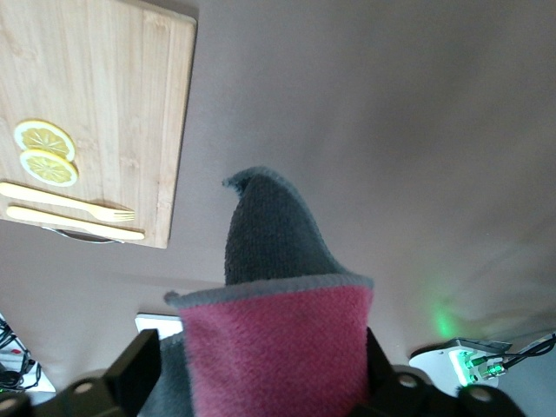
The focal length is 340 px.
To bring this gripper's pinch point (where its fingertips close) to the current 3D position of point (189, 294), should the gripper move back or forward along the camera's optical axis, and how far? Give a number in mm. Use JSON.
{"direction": "back", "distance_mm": 44}

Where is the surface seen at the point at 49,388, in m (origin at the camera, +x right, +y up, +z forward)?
(-0.765, -0.593, 1.104)

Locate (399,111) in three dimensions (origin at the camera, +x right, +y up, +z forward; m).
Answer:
(0.123, 0.101, 0.346)

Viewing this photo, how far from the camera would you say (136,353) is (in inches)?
4.96

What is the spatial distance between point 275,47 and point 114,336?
754mm

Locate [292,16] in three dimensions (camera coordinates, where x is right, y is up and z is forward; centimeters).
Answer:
(1.0, 16.4, 28.2)

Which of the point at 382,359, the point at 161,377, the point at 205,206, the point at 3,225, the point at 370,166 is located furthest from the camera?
the point at 3,225

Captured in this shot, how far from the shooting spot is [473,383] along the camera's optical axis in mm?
833

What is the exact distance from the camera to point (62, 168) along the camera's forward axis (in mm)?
387

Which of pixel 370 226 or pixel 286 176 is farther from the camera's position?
pixel 370 226

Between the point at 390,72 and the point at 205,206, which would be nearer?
the point at 390,72

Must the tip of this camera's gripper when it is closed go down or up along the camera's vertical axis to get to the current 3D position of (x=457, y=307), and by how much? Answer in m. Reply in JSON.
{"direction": "down", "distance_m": 0.135}

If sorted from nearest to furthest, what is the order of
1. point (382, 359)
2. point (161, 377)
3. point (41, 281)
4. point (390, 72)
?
point (382, 359), point (161, 377), point (390, 72), point (41, 281)

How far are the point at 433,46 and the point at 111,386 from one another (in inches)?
13.34

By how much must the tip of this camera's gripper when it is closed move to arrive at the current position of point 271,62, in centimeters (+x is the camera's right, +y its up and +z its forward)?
(0.3, 19.7, 14.7)

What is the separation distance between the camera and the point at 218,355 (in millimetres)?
112

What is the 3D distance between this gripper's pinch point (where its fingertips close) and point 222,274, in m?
0.422

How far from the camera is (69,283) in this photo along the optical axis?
0.605 m

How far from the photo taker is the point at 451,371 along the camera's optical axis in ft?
2.935

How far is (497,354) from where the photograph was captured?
2.699 ft

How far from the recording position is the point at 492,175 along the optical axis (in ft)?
1.331

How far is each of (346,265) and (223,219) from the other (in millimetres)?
219

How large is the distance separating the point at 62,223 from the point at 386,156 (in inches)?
17.05

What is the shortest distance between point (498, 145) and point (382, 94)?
0.155 meters

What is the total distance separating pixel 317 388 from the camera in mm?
105

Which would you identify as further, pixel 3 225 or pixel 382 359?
pixel 3 225

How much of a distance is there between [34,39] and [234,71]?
6.69 inches
